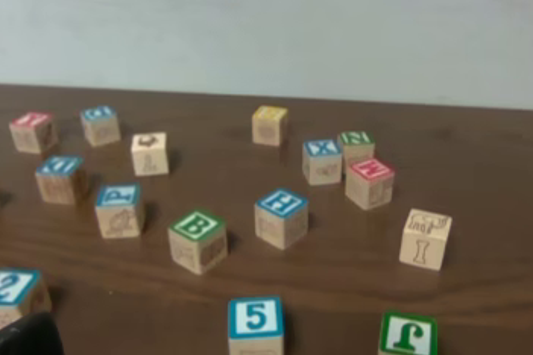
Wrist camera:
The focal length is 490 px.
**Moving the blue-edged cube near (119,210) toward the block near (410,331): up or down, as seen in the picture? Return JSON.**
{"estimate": "down"}

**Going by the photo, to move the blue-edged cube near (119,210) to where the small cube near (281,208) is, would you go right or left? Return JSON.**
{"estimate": "right"}

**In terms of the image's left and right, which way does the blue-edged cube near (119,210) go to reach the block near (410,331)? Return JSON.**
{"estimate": "right"}

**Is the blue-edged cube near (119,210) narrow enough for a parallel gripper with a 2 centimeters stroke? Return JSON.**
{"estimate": false}

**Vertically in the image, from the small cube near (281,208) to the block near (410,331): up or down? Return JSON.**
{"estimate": "down"}

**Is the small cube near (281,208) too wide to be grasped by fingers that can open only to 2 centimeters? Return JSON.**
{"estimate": true}

